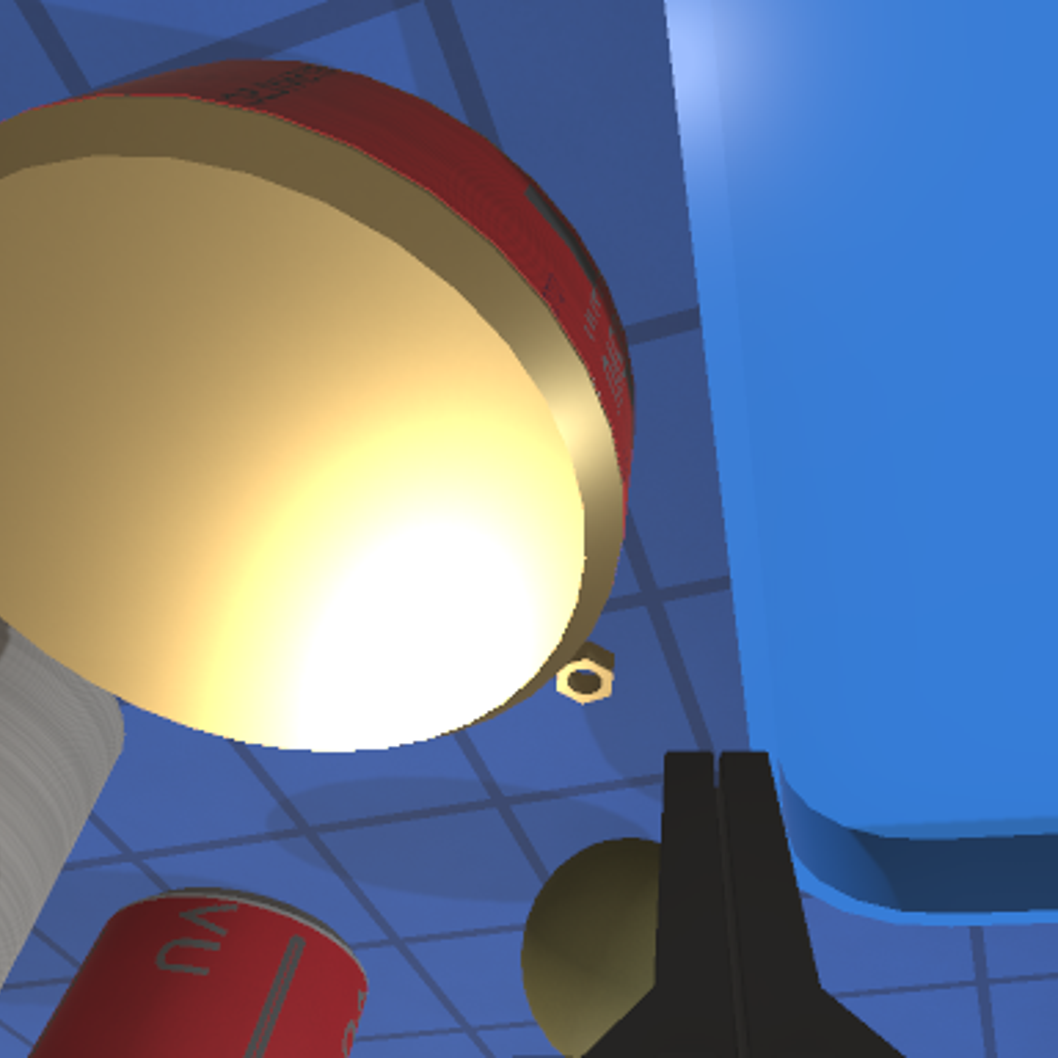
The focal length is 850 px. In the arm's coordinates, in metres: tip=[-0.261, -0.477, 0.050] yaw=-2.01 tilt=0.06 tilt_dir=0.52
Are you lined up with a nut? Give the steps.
Nut: pixel (588, 681)
Spot straight below the gripper: (709, 633)
Error right in the image ≈ -0.022 m
Error up in the image ≈ -0.010 m
Image right, in the arm's axes = (cos(yaw), sin(yaw)) = (cos(-2.01), sin(-2.01)) = (-0.425, -0.905)
Image up, in the arm's axes = (-sin(yaw), cos(yaw)) = (0.905, -0.425)
Move = error right × image right + error up × image up = -0.022 × (-0.425, -0.905) + (-0.010) × (0.905, -0.425) = (0.000, 0.024) m
Target = tip + move = (-0.261, -0.477) + (0.000, 0.024) = (-0.261, -0.453) m
Length of the move = √(0.000² + 0.024²) = 0.024 m
Lined up (within 0.02 m)? 0.024 ≥ 0.02, so no
